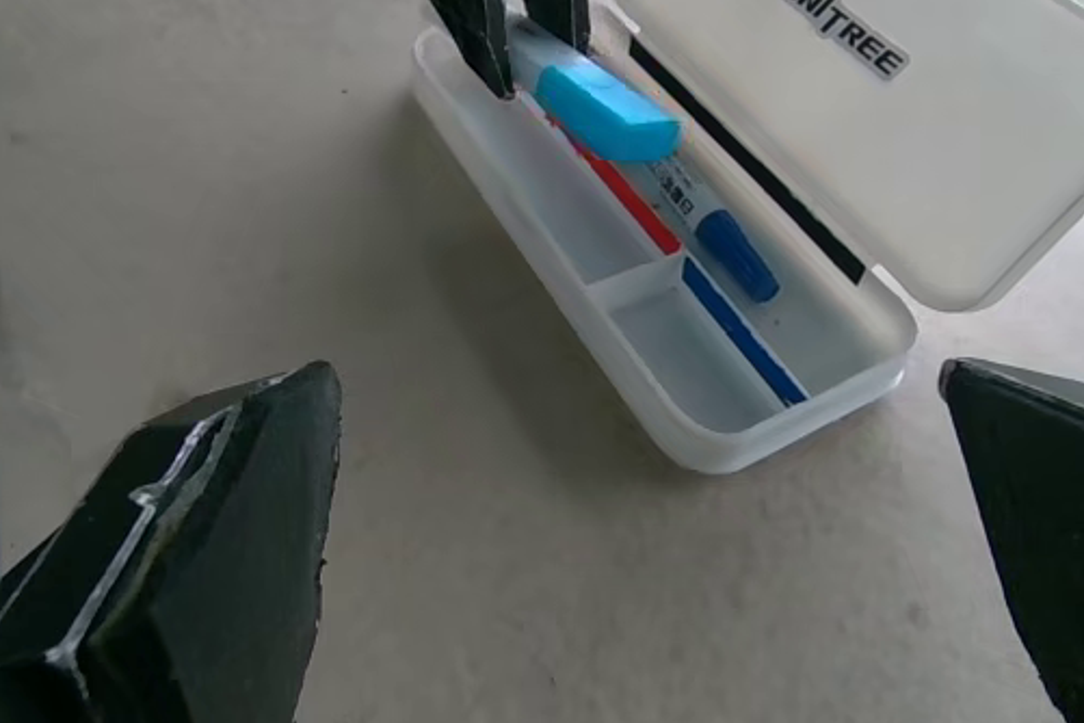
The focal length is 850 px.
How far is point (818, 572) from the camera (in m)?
0.21
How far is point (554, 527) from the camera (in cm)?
21.5
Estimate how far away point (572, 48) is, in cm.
28.5
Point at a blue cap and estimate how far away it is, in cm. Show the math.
Position in the image: (721, 234)
Edge pixels: (706, 215), (767, 299)
Size in the image = √((767 − 706)² + (299 − 215)²) = 104 px
Actual size ≈ 3.4 cm
Distance from the camera = focal length × actual size ÷ size in the image = 850 × 3.4 ÷ 104 = 27.8 cm
